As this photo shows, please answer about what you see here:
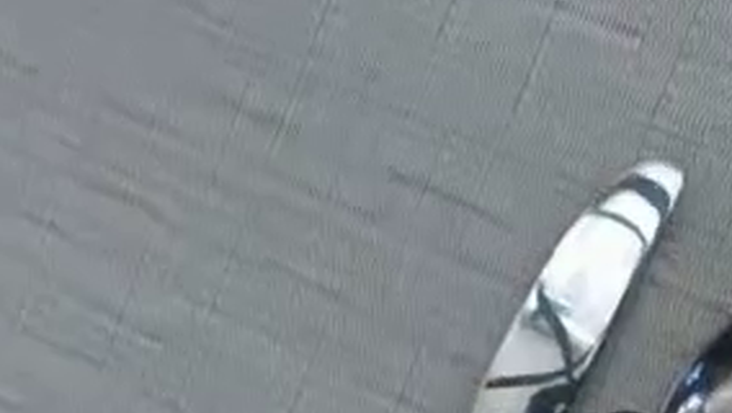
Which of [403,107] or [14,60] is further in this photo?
[14,60]

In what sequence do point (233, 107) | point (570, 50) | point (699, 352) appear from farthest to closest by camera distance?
point (233, 107) → point (570, 50) → point (699, 352)

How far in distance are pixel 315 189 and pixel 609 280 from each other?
2.95 inches

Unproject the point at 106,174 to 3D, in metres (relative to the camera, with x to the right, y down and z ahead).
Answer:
(-0.066, -0.007, 0.235)

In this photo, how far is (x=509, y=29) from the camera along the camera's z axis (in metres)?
0.20

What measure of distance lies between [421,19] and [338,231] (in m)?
0.05

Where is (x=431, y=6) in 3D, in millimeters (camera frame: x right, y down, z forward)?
(16, -47, 205)

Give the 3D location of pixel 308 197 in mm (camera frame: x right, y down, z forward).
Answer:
(-13, -2, 210)

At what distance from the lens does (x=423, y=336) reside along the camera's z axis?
0.628ft

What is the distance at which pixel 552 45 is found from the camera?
0.19 meters

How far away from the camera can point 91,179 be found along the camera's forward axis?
237mm

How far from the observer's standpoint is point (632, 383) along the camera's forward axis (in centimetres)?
17.0

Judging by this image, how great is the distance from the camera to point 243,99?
0.22m

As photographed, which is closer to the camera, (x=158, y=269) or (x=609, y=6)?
(x=609, y=6)

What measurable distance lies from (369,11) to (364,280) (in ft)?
0.21

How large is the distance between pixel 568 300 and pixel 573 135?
3.7 centimetres

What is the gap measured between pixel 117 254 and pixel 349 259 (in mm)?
65

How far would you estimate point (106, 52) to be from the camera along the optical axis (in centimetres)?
24.2

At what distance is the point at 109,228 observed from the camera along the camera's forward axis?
23.2cm

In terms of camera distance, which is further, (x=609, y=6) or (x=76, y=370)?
(x=76, y=370)

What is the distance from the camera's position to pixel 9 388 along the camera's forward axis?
23.8cm

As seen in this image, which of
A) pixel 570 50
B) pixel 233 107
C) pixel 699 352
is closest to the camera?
pixel 699 352

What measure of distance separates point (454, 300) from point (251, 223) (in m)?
0.06
